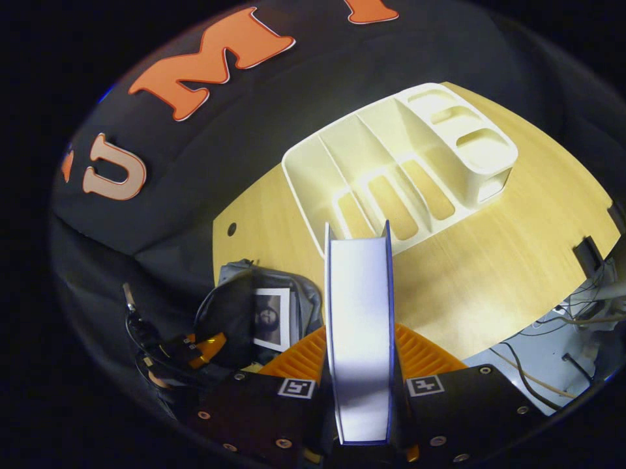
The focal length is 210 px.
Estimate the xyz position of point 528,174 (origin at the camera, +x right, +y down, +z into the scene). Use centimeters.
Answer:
(41.0, -14.6, 22.6)

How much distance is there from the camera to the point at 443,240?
0.314m

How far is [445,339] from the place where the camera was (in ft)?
0.835

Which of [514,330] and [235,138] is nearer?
[514,330]

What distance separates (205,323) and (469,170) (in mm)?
518

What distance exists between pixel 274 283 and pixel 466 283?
1.357ft

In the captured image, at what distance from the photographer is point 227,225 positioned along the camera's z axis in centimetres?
78.2

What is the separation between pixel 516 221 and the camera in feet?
0.762

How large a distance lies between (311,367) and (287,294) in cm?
34.6

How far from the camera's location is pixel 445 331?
0.259 metres

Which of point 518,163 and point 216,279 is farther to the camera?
point 216,279

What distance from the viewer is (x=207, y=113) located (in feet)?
1.349

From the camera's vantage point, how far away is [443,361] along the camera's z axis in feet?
0.235

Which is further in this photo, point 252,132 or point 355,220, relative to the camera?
point 252,132

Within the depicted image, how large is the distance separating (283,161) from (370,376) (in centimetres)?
36.8

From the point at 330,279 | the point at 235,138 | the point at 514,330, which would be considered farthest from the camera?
the point at 235,138

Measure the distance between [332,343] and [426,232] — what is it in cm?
31.6

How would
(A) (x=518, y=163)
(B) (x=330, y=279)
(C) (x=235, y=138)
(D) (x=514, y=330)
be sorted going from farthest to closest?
(C) (x=235, y=138)
(A) (x=518, y=163)
(D) (x=514, y=330)
(B) (x=330, y=279)

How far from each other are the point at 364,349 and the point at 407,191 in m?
0.374

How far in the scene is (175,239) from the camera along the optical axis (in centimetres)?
84.1

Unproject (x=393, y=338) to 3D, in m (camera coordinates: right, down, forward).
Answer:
(0.042, 0.066, 0.096)

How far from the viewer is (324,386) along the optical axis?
7.3 centimetres

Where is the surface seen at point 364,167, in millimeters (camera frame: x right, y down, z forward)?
(107, -165, 421)
